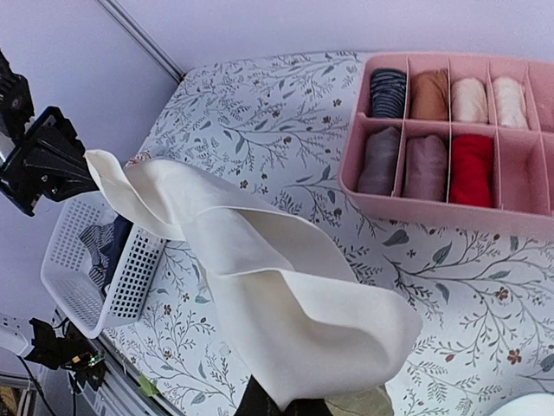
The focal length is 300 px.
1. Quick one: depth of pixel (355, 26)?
18.2 in
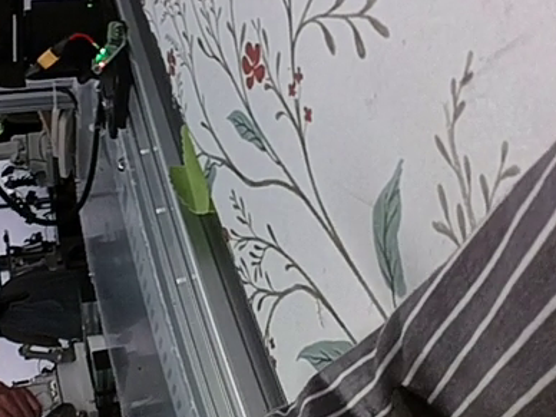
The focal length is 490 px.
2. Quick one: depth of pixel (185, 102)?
8.5 in
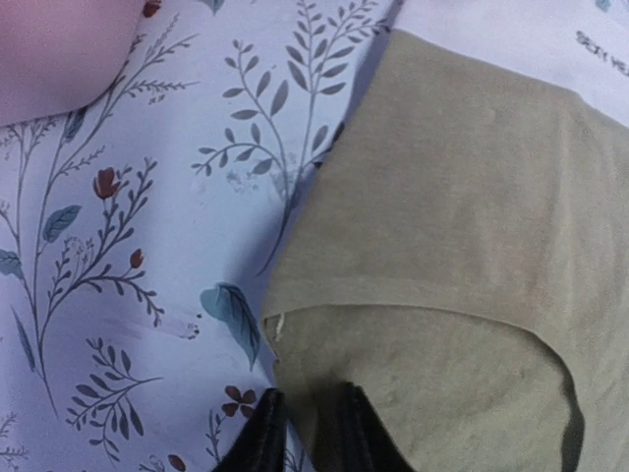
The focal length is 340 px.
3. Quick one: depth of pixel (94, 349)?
3.9 in
